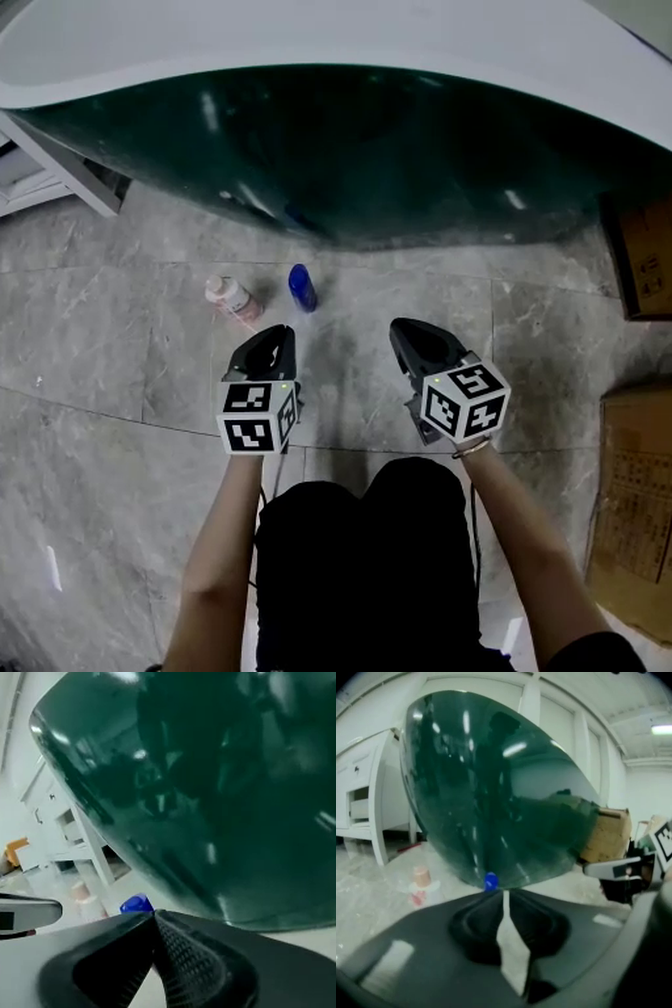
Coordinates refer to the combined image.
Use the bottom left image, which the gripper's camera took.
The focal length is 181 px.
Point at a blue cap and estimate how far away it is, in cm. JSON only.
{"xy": [137, 905], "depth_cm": 26.3}
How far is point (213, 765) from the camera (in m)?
0.206
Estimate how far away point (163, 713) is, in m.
0.205
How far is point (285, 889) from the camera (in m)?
0.228
